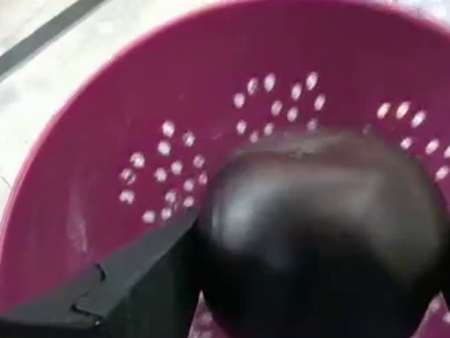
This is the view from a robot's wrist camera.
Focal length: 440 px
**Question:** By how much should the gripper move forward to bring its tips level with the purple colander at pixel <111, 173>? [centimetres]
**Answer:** 4.1 cm

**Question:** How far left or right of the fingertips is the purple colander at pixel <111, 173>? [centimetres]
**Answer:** left 6.7 cm

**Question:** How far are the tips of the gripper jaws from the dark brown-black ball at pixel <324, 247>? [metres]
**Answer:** 0.032 m

